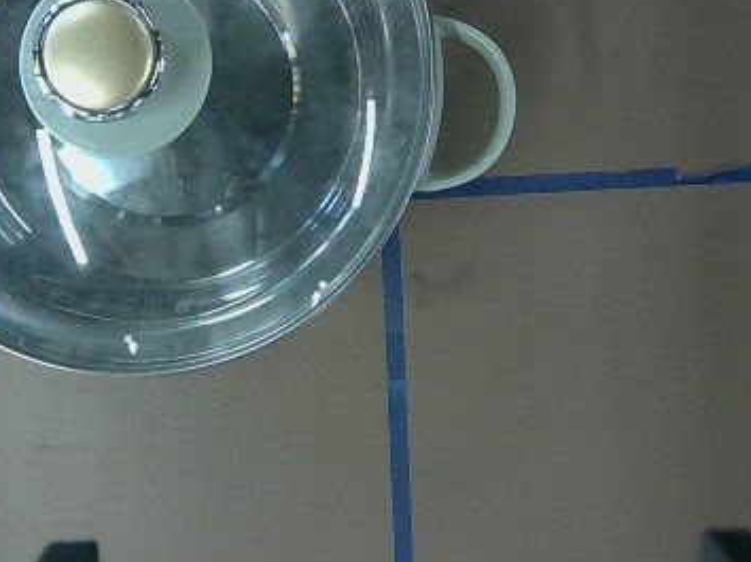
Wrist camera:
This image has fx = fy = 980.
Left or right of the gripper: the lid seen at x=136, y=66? left
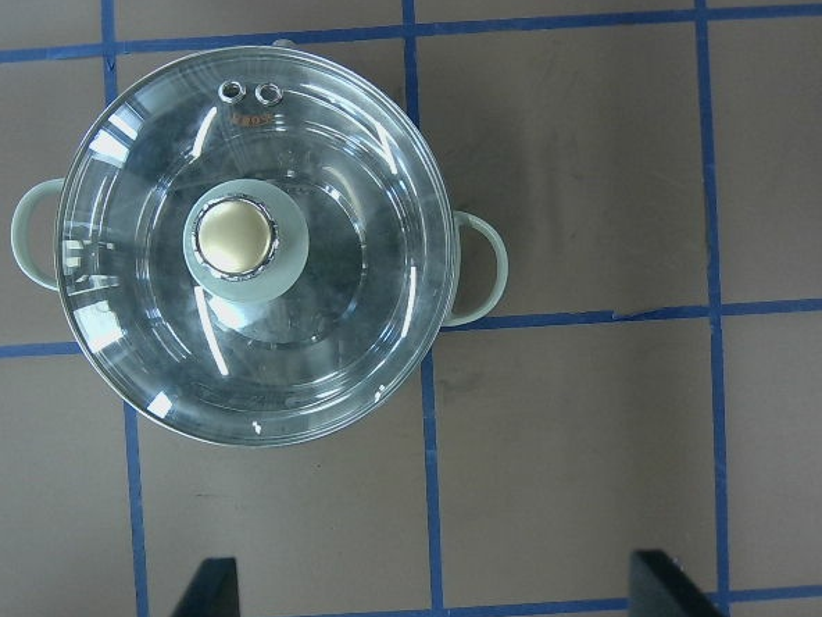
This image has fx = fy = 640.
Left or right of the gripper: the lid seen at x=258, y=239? left
